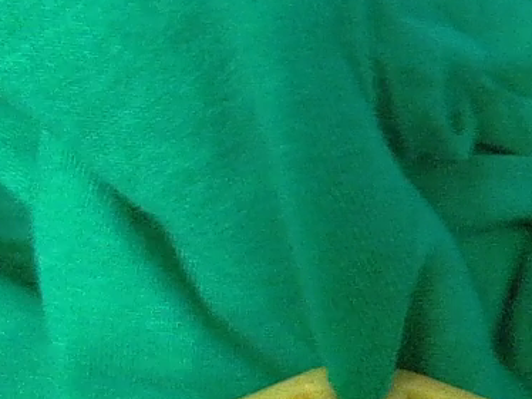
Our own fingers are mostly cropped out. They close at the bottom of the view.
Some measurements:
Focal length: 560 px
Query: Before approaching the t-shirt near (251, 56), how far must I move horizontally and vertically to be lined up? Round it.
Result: left by 2 cm / up by 5 cm
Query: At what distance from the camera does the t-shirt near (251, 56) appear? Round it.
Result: 10 cm
